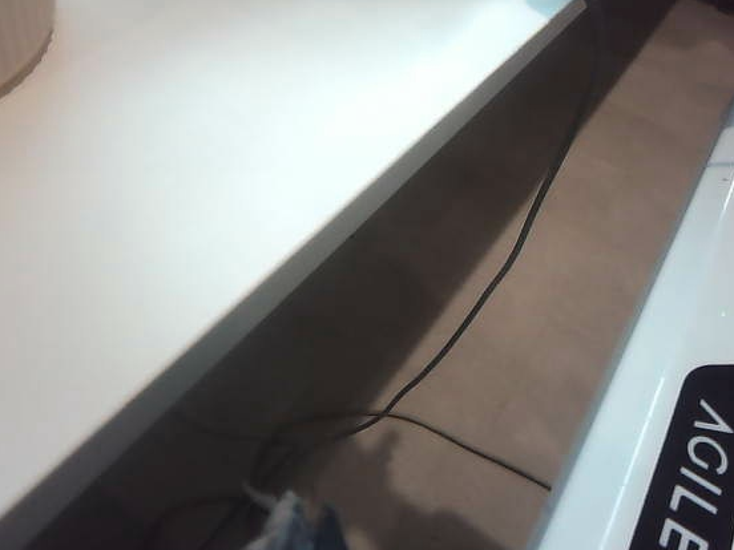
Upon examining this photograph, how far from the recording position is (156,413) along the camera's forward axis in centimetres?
18.7

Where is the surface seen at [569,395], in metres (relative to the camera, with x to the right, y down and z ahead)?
(0.397, 0.236, 1.180)

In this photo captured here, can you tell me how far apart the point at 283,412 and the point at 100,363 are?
0.904 m

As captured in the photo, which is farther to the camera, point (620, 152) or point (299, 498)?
point (620, 152)

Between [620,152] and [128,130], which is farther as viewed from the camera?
[620,152]

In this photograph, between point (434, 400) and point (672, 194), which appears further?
point (672, 194)

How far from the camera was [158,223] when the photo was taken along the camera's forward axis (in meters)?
0.216

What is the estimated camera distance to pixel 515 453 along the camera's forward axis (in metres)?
1.080

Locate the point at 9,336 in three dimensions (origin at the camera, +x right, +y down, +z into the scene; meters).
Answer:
(-0.104, 0.018, 0.177)

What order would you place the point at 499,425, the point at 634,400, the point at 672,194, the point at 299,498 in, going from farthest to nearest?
1. the point at 672,194
2. the point at 499,425
3. the point at 299,498
4. the point at 634,400

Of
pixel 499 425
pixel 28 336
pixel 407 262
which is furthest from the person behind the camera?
pixel 407 262

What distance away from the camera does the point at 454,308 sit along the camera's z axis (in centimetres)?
127.2

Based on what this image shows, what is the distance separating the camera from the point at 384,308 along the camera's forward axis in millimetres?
1242

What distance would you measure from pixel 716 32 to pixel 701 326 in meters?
2.696

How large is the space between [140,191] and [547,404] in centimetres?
106.6

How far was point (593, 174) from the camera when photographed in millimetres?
1658

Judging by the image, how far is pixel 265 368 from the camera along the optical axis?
110.3cm

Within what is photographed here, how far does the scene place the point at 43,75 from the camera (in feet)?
0.839

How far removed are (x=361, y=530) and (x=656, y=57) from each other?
6.552ft

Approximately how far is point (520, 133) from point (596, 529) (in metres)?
1.668

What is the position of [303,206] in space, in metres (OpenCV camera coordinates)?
(-0.025, -0.027, 0.235)

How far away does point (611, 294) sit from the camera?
137.9 centimetres

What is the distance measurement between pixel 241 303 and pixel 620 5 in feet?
8.749
